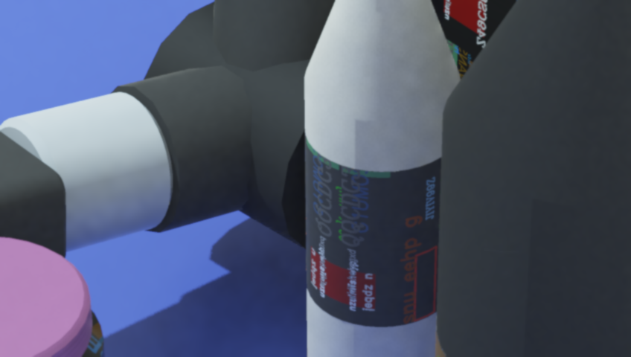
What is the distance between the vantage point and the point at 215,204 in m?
0.942

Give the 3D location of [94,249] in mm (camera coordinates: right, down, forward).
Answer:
(-99, 32, 1027)

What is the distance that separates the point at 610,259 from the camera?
2.161 ft

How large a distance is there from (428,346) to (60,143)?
17.0cm

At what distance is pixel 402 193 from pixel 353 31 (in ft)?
0.223

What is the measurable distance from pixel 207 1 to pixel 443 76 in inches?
14.30

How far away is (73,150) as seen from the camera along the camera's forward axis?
898 millimetres

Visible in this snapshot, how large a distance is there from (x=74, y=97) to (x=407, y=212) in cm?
29.7

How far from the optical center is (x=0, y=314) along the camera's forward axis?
2.534ft

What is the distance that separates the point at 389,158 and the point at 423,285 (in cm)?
6.6

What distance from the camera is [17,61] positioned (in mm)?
1161

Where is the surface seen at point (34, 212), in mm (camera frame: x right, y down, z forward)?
(-107, 13, 875)

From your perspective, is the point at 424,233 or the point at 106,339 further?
the point at 106,339

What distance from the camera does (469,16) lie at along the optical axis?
0.935 meters

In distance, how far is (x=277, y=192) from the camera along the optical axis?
3.061 ft

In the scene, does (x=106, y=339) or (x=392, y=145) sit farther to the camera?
(x=106, y=339)

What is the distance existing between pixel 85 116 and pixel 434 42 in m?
0.147

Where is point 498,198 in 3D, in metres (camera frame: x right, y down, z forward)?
(0.053, 0.006, 0.660)

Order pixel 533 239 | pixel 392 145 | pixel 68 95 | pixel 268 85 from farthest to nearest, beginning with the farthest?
pixel 68 95, pixel 268 85, pixel 392 145, pixel 533 239

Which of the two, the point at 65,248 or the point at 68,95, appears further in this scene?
the point at 68,95

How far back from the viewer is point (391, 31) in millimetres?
851

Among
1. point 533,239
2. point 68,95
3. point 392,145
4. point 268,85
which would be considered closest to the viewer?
point 533,239

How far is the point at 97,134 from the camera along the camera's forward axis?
907 mm
